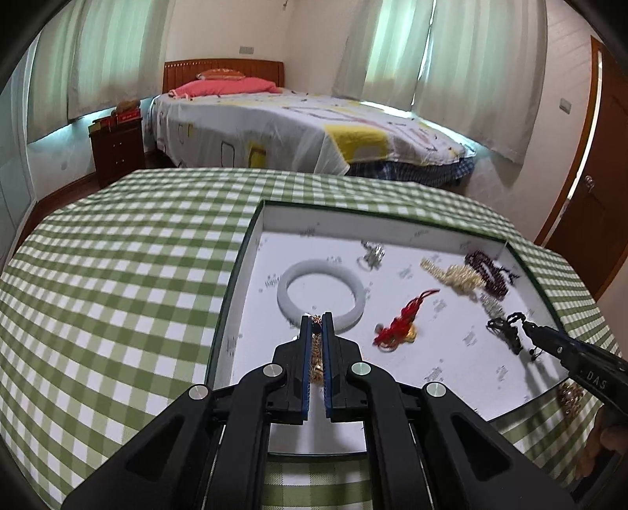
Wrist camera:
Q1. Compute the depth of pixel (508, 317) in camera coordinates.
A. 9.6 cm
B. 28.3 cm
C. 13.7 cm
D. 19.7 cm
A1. D. 19.7 cm

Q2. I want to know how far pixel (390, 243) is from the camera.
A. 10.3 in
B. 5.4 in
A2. A. 10.3 in

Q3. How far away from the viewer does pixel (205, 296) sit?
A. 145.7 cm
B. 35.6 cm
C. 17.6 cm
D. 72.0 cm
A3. C. 17.6 cm

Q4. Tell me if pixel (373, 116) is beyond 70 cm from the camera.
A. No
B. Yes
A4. B. Yes

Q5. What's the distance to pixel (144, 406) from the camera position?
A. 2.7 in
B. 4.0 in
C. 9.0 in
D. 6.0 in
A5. B. 4.0 in

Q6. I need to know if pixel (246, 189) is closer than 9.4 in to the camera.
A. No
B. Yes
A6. A. No

